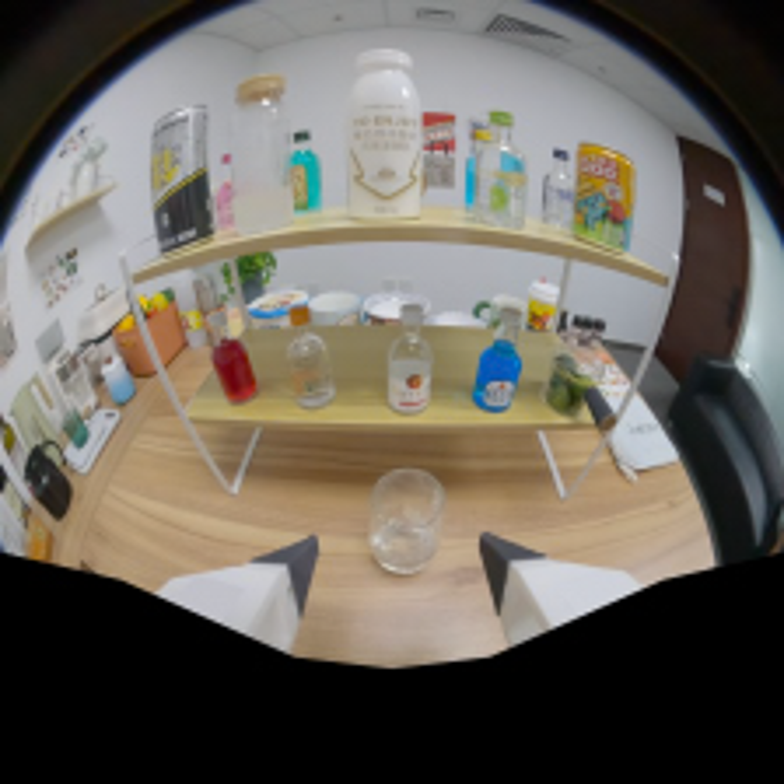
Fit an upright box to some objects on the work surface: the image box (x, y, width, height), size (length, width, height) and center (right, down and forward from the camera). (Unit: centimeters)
clear drinking glass: [368, 469, 76, 105]; [6.8, 6.2, 13.7]; [1.2, 14.0, 28.1] cm

